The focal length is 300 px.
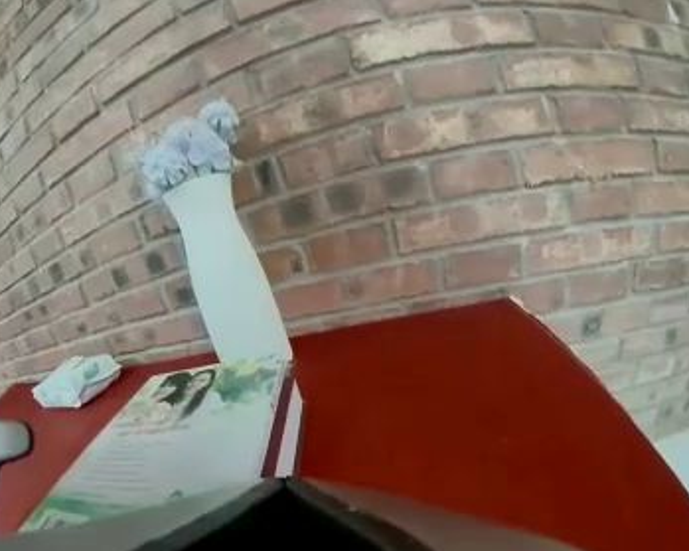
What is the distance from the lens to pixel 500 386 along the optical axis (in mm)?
246

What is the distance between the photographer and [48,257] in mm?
420

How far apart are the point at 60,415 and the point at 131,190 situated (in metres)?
0.400

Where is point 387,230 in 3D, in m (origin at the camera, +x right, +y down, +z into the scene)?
(0.056, -0.059, 0.393)

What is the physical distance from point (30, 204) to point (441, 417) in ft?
2.483

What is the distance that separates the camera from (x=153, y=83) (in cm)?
34.8

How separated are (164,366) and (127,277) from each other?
170 millimetres

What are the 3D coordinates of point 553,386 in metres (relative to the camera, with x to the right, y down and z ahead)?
(0.185, 0.086, 0.229)

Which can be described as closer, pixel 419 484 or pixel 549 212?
pixel 419 484

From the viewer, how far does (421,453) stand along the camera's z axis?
0.195 m

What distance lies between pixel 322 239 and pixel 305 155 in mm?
111

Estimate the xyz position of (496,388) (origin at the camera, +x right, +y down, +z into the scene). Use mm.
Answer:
(138, 94, 245)

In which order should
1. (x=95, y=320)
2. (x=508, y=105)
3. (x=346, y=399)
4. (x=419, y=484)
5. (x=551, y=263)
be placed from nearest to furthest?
(x=419, y=484)
(x=346, y=399)
(x=508, y=105)
(x=551, y=263)
(x=95, y=320)

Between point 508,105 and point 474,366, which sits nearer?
point 474,366

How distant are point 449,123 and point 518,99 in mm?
98

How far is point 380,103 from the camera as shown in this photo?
35.5 cm

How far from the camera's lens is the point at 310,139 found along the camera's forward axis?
0.369 metres

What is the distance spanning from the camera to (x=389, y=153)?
1.213 feet

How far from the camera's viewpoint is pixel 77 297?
0.438 metres

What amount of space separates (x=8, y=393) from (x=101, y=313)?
0.488 m

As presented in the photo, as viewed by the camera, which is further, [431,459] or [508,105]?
[508,105]

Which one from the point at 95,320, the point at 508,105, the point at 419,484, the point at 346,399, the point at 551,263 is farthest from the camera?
the point at 95,320

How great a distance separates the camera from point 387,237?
39.5 centimetres
